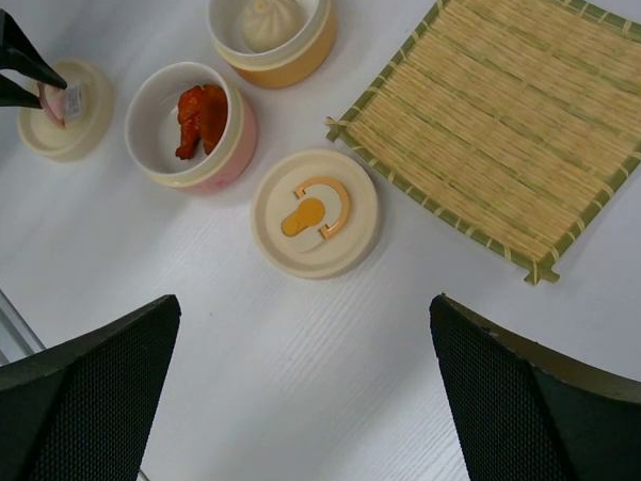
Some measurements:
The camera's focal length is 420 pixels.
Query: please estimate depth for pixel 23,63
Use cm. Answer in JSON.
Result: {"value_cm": 36.9}
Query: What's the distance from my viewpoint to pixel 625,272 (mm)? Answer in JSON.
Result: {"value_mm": 315}
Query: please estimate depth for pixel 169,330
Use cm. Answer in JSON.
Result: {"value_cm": 13.7}
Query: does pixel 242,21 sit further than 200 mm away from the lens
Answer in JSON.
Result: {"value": true}
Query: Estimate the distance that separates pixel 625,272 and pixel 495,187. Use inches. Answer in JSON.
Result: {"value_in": 4.5}
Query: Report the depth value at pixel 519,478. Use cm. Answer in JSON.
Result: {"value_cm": 8.7}
